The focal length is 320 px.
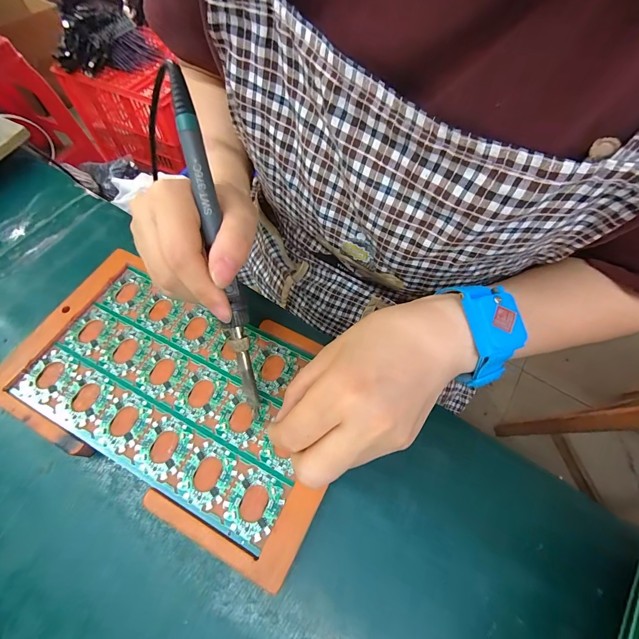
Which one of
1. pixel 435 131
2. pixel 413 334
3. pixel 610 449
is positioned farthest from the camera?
pixel 610 449

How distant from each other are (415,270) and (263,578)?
0.671 ft

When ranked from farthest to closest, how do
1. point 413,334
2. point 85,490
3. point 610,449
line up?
point 610,449 → point 85,490 → point 413,334

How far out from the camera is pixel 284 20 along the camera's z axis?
16.5 cm

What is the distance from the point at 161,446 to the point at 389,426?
0.148 meters

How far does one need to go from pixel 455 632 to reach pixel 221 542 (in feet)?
0.458

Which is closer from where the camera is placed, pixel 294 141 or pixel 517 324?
pixel 517 324

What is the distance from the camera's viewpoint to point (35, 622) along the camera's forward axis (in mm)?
169

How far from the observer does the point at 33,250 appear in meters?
0.287

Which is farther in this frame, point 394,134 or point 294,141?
point 294,141

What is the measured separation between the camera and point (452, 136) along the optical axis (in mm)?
147

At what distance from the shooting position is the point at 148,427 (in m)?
0.209

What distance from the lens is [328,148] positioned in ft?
0.637

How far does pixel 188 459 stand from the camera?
0.200 m

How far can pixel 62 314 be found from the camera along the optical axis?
243 mm

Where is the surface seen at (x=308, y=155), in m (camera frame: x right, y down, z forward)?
(-0.007, -0.101, 0.202)

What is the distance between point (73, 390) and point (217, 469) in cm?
11.8

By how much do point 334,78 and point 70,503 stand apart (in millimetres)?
289

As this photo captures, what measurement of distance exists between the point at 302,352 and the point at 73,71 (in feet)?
4.283

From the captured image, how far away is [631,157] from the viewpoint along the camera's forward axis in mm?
133

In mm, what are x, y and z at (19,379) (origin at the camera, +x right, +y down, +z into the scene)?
(-210, 42, 219)

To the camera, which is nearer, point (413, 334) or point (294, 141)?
point (413, 334)

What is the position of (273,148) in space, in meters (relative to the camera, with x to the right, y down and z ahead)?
(-0.032, -0.116, 0.221)
